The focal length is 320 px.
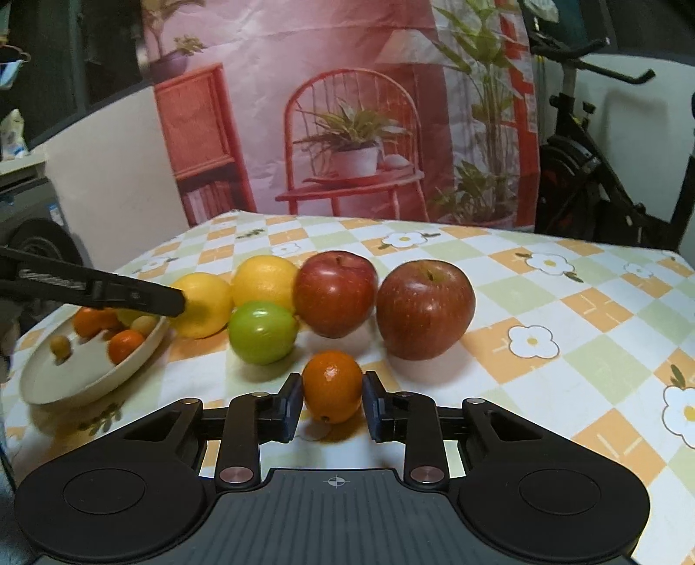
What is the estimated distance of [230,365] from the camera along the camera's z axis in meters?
0.24

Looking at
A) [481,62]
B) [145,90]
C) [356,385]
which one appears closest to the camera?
[356,385]

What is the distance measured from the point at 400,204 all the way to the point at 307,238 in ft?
2.05

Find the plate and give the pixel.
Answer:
[94,378]

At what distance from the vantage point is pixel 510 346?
0.659ft

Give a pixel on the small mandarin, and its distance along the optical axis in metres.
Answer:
(332, 387), 0.133 metres

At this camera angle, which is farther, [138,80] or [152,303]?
[138,80]

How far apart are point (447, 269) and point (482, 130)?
3.241ft

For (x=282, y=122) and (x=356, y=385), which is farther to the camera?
(x=282, y=122)

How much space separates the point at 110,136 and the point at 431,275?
1334mm

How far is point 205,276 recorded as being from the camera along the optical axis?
0.26m

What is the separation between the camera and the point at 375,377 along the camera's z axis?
0.13 metres

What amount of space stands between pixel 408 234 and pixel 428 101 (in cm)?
70.2

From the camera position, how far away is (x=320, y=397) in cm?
13.4

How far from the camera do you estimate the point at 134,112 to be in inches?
35.28

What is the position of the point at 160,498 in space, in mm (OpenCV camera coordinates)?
(-32, 36, 46)

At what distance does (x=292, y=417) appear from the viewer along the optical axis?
0.11 meters

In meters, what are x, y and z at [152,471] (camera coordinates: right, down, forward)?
(-0.037, 0.034, 0.052)

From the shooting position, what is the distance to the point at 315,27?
25.88 inches
